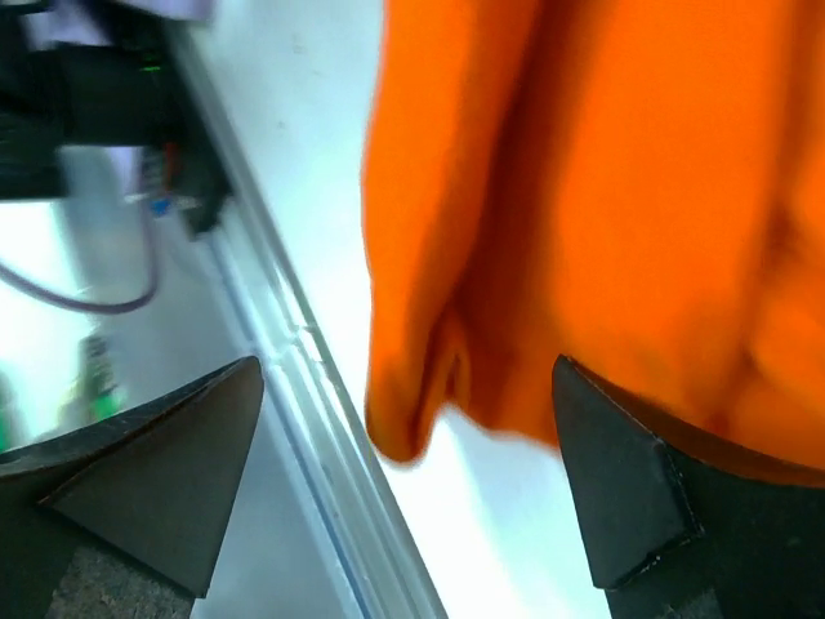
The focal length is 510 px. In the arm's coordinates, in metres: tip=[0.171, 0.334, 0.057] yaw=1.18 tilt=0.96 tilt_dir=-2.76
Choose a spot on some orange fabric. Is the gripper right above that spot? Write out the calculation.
Orange fabric: at (594, 173)
Where the gripper would land: (491, 339)
Offset right in the image ~ 0.036 m
Offset up in the image ~ 0.056 m
Image right, in the arm's axes = (cos(yaw), sin(yaw)) = (cos(1.18), sin(1.18)) = (0.381, 0.925)
Image up, in the arm's axes = (-sin(yaw), cos(yaw)) = (-0.925, 0.381)
Move = offset right * image right + offset up * image up = 0.036 * (0.381, 0.925) + 0.056 * (-0.925, 0.381) = (-0.038, 0.055) m
Goal = tip + move = (0.171, 0.334) + (-0.038, 0.055) = (0.133, 0.389) m
Length of the move = sqrt((-0.038)**2 + 0.055**2) = 0.067 m
Lined up (within 0.02 m)? 0.067 >= 0.02, so no
